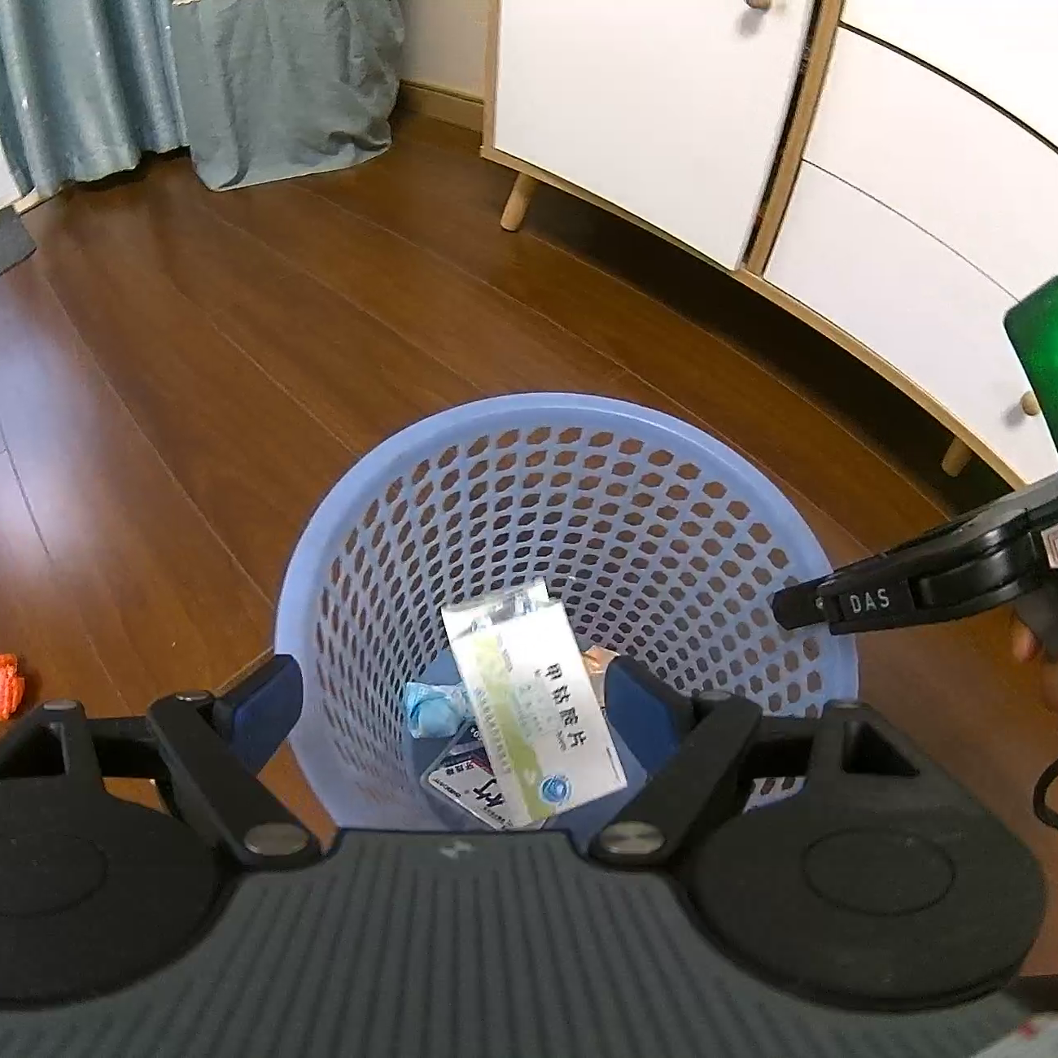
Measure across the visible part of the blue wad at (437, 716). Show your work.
True size: about 3.6 cm
Opposite edges: (437, 684), (437, 739)
Size in pixels = 739 - 684 = 55 px
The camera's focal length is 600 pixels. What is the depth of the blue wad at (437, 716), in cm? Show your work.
Distance from the camera = focal length * true size / size in pixels = 600 * 3.6 / 55 = 39.3 cm
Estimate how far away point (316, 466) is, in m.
0.51
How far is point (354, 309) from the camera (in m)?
0.64
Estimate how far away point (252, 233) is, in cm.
75.5
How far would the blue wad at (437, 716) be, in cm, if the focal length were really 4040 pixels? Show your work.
Distance from the camera = focal length * true size / size in pixels = 4040 * 3.6 / 55 = 264.4 cm
